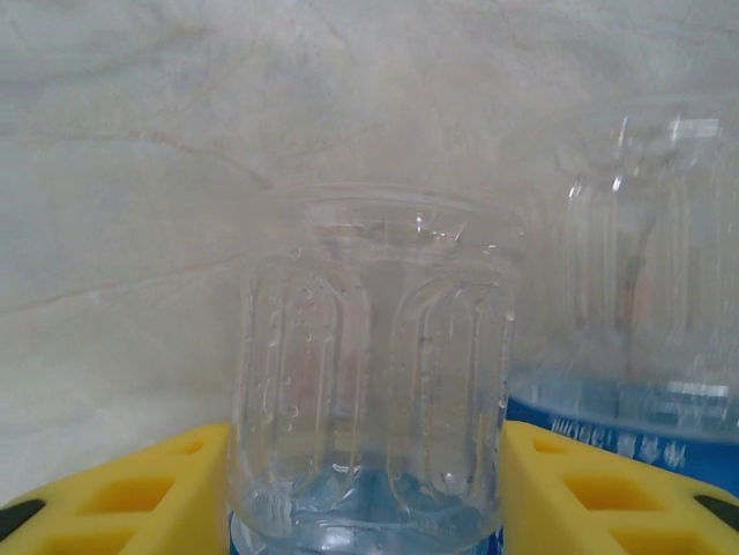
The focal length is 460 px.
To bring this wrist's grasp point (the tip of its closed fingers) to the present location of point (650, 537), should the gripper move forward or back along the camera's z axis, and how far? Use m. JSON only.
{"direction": "back", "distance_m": 0.036}

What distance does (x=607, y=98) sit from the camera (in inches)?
6.35

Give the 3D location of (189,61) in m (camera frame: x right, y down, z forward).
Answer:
(-0.051, -0.064, 0.133)

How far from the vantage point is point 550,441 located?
8.2 cm

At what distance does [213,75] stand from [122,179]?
0.04m

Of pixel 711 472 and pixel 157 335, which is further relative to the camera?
pixel 157 335

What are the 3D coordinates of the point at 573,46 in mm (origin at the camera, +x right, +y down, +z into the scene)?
(75, -82, 159)

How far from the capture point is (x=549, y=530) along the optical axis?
6.9 cm

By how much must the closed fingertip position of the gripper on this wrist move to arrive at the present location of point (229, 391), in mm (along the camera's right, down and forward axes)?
(-39, -3, 38)

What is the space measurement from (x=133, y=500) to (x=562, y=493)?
6.5 centimetres

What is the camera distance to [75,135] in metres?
0.12

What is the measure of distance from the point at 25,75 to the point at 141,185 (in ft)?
0.14

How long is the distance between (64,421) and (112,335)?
0.084 ft

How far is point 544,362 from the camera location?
150mm

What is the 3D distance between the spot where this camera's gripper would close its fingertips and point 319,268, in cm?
6.1

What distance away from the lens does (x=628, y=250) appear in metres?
0.16

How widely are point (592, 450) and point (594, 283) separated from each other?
3.70 inches

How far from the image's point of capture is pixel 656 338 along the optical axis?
0.16m

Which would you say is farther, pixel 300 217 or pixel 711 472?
pixel 300 217

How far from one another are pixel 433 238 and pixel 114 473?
107mm

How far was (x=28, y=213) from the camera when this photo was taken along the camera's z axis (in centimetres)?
12.2

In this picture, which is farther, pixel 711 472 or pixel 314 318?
pixel 314 318

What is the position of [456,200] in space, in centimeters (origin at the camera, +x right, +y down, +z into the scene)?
(3.0, -2.5, 14.8)

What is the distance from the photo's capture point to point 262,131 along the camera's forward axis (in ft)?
0.45

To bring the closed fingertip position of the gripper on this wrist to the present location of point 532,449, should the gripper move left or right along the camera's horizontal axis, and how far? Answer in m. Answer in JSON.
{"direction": "right", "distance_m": 0.029}
